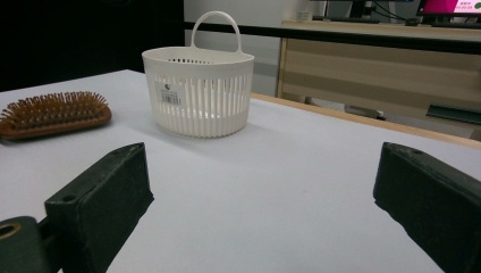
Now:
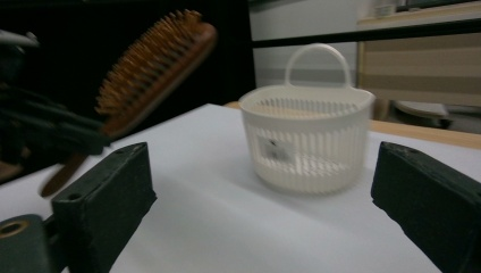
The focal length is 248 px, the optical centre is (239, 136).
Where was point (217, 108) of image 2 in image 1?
[133, 73]
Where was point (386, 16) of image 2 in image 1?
[304, 21]
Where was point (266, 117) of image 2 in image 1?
[161, 62]
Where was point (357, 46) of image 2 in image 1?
[281, 43]
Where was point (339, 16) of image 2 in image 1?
[267, 13]
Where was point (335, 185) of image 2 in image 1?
[220, 130]
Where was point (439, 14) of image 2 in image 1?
[342, 26]
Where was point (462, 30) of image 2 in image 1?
[353, 41]
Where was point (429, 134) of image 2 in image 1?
[309, 109]
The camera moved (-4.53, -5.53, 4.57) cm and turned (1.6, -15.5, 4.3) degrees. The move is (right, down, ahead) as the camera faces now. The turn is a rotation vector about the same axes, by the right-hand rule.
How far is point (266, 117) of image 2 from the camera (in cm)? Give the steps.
Match in image 1: (161, 62)
Lens distortion: small
Without the rotation = (161, 62) rotated by (-1.6, 15.5, -4.3) degrees = (226, 76)
Parallax in y = 76 - 117 = -41 px
Pixels from centre = 76 - 136 = -60 px
Depth = (focal length * move down - pixels from centre * move ahead) / parallax = (248 * (-5.53) - (-60) * 4.57) / (-41) = (-1371.44 - (-274.2)) / (-41) = -1097.24 / (-41) = 26.8 cm
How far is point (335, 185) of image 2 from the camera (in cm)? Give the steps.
Match in image 1: (220, 130)
Lens distortion: small
Without the rotation = (220, 130) rotated by (-1.6, 15.5, -4.3) degrees = (288, 136)
Parallax in y = 136 - 185 = -49 px
Pixels from centre = 136 - 136 = 0 px
Depth = (focal length * move down - pixels from centre * move ahead) / parallax = (248 * (-5.53) - 0 * 4.57) / (-49) = (-1371.44 - 0) / (-49) = -1371.44 / (-49) = 28.0 cm
